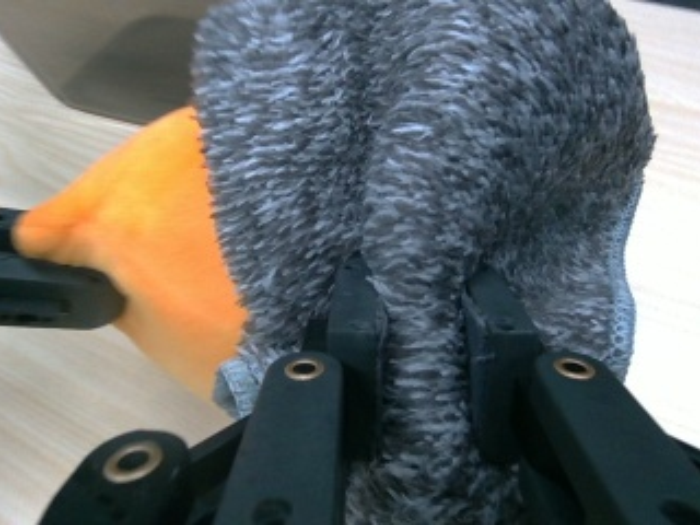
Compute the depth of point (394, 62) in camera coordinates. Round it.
Point (394, 62) sits about 0.08 m away.
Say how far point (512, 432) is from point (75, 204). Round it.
Roughly 0.13 m.
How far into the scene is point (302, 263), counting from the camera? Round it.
It's 0.09 m away.
